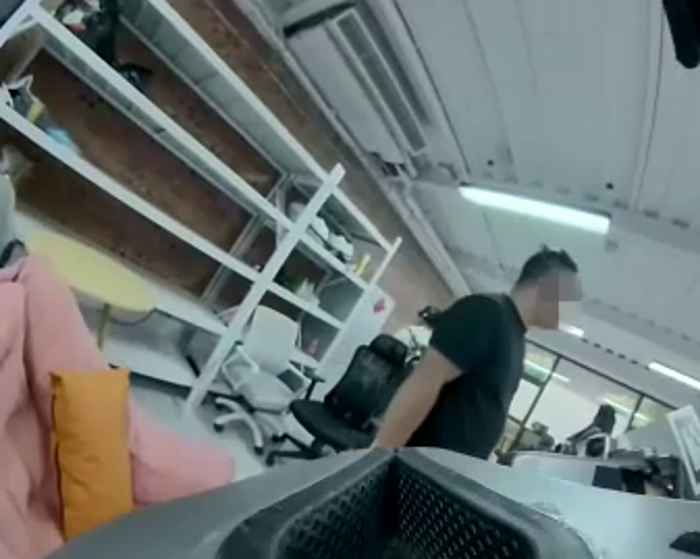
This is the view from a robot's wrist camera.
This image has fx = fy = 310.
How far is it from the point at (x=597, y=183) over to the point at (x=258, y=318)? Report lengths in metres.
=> I'd say 2.843 m.
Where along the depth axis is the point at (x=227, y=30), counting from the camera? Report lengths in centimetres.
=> About 205.8 cm.
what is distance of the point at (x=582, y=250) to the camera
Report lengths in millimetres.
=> 2823 mm from the camera.
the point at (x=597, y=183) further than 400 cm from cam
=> no
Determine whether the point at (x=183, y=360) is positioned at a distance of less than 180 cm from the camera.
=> no
